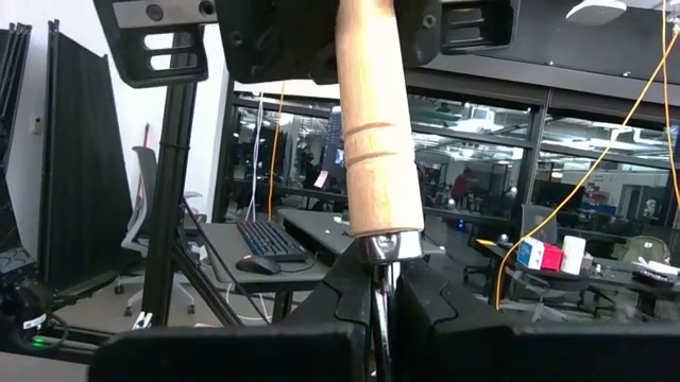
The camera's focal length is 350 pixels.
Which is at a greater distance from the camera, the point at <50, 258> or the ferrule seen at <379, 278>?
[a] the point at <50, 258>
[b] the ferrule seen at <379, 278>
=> [a] the point at <50, 258>
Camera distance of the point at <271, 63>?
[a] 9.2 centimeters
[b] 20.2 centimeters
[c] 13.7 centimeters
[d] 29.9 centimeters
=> [c] 13.7 centimeters
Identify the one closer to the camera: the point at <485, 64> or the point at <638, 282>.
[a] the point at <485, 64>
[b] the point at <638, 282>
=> [b] the point at <638, 282>
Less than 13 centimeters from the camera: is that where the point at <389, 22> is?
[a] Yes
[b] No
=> [a] Yes
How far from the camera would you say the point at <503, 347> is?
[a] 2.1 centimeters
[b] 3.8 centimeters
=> [b] 3.8 centimeters
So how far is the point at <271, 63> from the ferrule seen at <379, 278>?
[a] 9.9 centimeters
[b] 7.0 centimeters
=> [a] 9.9 centimeters
